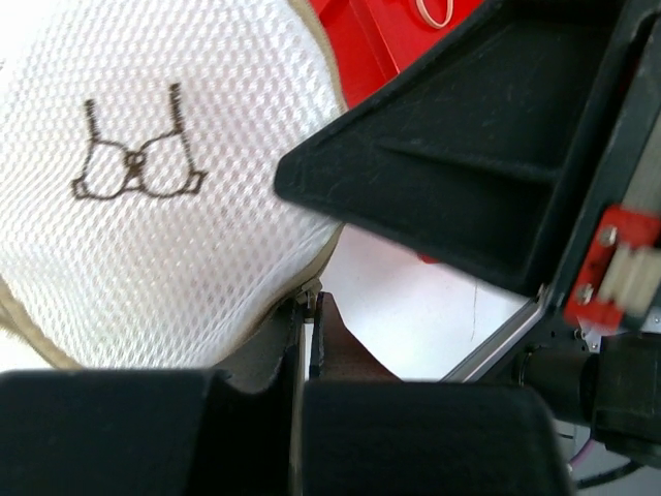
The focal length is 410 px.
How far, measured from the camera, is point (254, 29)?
13.9 centimetres

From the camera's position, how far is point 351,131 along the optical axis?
0.364 feet

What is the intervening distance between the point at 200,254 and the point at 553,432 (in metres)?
0.137

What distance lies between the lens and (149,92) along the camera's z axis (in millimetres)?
147

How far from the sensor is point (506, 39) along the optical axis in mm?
89

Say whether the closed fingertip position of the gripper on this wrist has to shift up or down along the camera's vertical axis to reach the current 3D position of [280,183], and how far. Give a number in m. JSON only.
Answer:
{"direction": "up", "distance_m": 0.038}

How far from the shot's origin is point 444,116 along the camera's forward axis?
9.7 centimetres

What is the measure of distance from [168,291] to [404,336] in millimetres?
213

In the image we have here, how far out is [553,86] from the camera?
8.3cm

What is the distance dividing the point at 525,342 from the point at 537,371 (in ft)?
0.123

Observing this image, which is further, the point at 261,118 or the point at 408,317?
the point at 408,317

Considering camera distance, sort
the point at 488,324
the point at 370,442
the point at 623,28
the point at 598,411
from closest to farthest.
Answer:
the point at 370,442
the point at 623,28
the point at 598,411
the point at 488,324

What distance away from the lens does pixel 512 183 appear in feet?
0.288

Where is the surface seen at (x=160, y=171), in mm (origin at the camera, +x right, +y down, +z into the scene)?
(-63, -30, 150)

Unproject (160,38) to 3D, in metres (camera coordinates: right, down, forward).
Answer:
(-0.061, -0.077, 0.145)

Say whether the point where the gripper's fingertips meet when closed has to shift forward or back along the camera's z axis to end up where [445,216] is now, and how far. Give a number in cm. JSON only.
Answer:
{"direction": "back", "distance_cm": 5.2}

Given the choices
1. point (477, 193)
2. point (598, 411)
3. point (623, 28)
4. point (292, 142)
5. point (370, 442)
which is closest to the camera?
point (370, 442)

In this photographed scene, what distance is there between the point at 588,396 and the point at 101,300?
347 millimetres

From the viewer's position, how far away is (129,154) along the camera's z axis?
0.493 ft

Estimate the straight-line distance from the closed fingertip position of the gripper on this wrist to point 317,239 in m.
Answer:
0.023

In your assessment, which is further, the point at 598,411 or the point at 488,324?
the point at 488,324

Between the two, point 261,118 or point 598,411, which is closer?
point 261,118

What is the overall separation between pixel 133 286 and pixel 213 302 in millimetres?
32

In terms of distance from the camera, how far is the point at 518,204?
0.088 m

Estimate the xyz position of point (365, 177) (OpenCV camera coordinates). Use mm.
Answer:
(10, -20, 109)

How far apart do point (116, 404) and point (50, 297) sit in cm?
15.9

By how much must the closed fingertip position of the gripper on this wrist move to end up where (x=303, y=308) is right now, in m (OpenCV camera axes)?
(-0.002, 0.000, -0.026)
